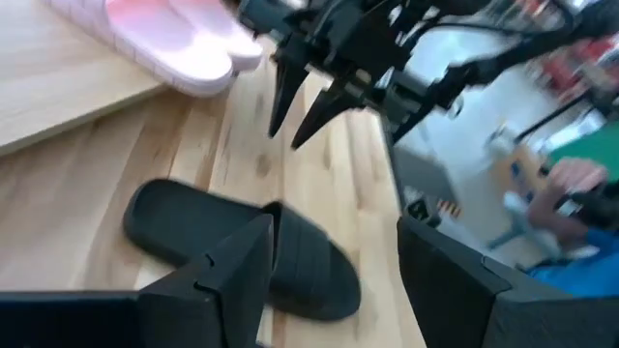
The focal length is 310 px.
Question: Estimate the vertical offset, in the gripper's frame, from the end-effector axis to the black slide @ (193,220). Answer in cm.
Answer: down: 9.0

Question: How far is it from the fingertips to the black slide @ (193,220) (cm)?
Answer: 23.4

